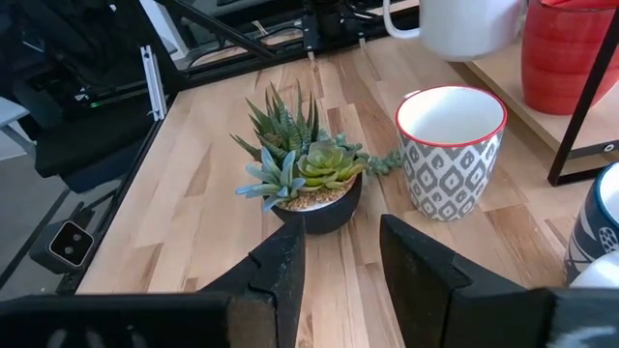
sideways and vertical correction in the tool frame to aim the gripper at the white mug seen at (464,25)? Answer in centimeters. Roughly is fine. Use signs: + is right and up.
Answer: +13, +8
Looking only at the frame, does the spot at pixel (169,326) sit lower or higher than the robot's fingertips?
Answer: Lower.
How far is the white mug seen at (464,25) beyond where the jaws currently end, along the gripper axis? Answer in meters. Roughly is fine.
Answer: 0.23
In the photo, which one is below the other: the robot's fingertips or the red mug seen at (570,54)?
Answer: The robot's fingertips.
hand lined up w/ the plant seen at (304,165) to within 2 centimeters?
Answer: No.
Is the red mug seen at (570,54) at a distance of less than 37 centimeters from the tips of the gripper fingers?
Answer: Yes.
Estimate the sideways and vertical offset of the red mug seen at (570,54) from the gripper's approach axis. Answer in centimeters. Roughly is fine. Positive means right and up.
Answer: +20, +6
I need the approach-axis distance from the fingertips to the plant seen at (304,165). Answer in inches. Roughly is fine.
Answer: 7
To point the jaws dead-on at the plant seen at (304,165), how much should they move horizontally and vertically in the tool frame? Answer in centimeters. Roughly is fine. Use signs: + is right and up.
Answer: -2, -4
